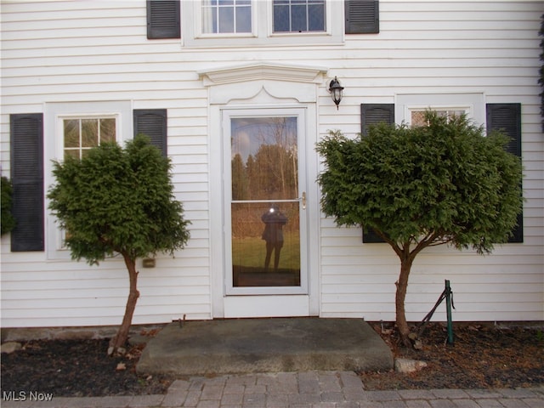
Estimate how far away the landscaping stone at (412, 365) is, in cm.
306.8
